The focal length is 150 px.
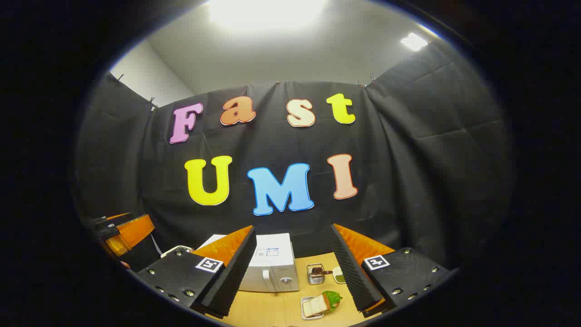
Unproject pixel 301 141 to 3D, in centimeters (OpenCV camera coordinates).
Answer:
(6.2, -16.5, 85.5)

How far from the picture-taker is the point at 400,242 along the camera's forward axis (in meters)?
0.63

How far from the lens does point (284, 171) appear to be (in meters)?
0.82

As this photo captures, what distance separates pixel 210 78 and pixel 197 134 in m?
1.79

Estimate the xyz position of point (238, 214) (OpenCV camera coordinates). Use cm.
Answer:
(-29.5, 30.6, 74.8)

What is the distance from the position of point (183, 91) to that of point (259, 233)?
2.54m

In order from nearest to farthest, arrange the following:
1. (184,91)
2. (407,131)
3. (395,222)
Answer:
(407,131) < (395,222) < (184,91)

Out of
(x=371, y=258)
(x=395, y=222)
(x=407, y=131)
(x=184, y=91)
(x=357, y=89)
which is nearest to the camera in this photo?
(x=371, y=258)

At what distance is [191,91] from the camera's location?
177.3 cm

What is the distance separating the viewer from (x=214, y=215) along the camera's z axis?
72.3 cm

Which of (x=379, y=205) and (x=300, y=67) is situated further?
(x=300, y=67)

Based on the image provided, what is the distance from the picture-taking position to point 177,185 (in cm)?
70.7

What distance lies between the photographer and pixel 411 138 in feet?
2.08

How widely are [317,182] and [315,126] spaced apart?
396 millimetres

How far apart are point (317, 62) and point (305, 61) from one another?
16.4 centimetres

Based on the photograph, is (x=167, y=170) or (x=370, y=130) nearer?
(x=167, y=170)

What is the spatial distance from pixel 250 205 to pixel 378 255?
776 mm

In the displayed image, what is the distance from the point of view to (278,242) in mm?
551

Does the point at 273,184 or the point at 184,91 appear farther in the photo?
the point at 184,91

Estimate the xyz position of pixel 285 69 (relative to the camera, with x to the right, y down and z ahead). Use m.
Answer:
(-0.075, -1.650, 1.732)

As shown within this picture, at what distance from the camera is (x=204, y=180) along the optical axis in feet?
2.43

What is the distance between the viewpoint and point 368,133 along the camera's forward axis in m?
0.91

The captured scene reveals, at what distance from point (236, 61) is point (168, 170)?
6.232 ft
